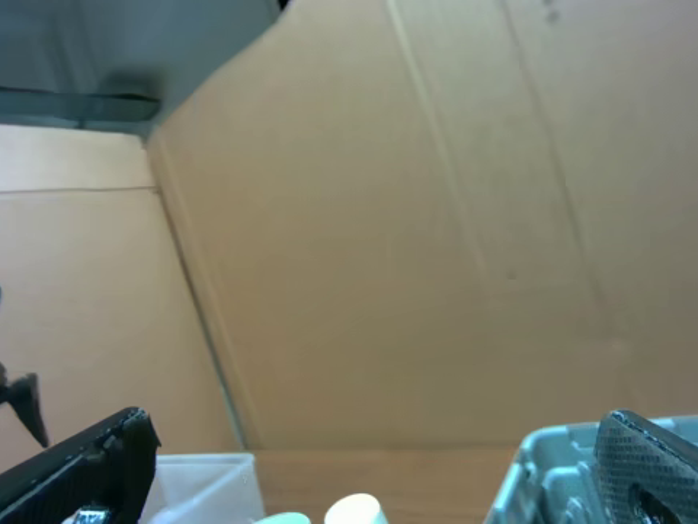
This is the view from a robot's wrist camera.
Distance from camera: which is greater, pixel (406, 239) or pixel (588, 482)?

Pixel (406, 239)

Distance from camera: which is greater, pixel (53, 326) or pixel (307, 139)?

Pixel (53, 326)

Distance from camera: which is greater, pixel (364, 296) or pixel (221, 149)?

Pixel (221, 149)

